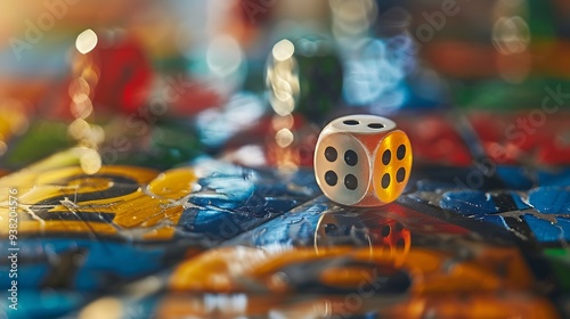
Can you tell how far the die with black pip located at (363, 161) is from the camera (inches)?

8.4 inches

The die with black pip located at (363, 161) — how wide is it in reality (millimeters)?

19 millimeters

